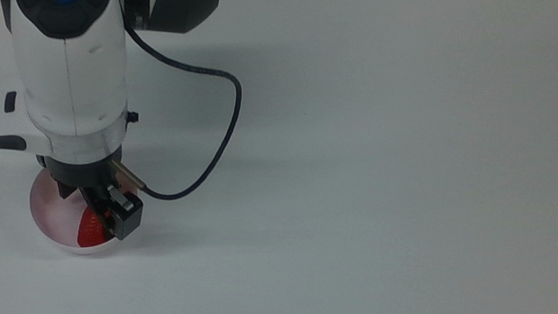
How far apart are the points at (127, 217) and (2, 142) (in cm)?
14.8
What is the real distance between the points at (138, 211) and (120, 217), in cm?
2.5
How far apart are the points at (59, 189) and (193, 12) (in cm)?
29.1
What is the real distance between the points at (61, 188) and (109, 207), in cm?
8.2
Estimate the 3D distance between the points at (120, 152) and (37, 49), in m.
0.19
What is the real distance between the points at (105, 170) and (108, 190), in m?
0.04
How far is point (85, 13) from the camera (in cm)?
56.3
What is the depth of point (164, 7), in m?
0.65
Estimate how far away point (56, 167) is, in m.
0.74
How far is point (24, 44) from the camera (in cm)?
57.9
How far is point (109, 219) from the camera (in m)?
0.82
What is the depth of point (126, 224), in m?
0.79
